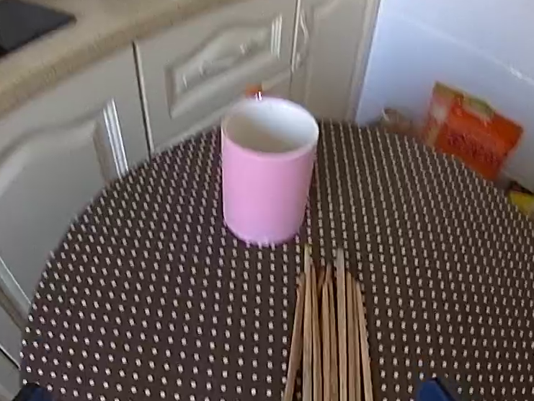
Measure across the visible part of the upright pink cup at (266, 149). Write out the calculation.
Physical span: about 15.6 cm
Opposite edges: (254, 244), (274, 98)
Span in the image = sqrt((274 - 254)^2 + (244 - 98)^2) = 147 px
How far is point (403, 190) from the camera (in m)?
0.532
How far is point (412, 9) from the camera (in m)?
1.063
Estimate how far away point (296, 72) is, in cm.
97.1
